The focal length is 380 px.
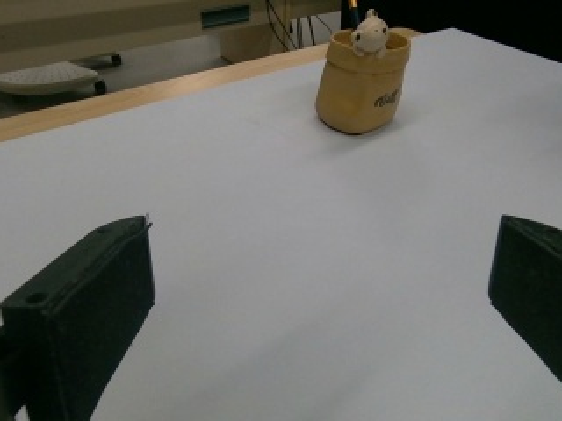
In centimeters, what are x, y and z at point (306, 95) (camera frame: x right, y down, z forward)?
(2.9, -13.0, 43.0)

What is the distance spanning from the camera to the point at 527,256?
83mm

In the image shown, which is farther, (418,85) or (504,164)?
(418,85)

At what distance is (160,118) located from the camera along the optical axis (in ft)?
1.256

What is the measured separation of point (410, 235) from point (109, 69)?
2116 millimetres

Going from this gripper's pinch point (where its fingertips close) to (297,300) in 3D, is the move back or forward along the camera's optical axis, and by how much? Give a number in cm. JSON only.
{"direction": "forward", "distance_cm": 10.9}

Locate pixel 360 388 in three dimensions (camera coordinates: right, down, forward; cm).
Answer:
(3.9, 8.7, 18.5)

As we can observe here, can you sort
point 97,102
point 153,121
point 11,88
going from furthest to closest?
point 11,88, point 97,102, point 153,121

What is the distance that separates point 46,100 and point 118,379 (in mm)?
1882

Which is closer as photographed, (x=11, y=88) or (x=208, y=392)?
(x=208, y=392)

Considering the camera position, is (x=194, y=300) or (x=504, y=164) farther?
(x=504, y=164)

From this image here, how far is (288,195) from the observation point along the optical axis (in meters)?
0.296

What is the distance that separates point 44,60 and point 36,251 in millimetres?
1280

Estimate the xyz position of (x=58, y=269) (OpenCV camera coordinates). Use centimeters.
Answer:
(-4.1, 1.1, 6.9)

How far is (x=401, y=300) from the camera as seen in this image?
0.735ft

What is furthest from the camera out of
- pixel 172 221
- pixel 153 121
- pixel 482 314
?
pixel 153 121

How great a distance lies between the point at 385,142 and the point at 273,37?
1511mm

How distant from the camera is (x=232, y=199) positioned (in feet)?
0.953

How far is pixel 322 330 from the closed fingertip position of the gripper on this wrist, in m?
0.112

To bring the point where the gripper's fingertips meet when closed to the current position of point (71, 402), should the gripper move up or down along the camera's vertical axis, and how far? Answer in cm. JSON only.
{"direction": "down", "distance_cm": 2.5}

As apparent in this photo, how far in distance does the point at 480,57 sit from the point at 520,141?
232mm

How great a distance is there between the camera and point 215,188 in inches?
11.81

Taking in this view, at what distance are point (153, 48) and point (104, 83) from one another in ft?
1.857

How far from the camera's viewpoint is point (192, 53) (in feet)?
7.161

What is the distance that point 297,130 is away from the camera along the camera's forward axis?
0.369 metres

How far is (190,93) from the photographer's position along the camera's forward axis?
0.426 meters

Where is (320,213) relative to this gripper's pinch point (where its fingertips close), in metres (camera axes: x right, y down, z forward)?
(0.019, -0.005, 0.167)
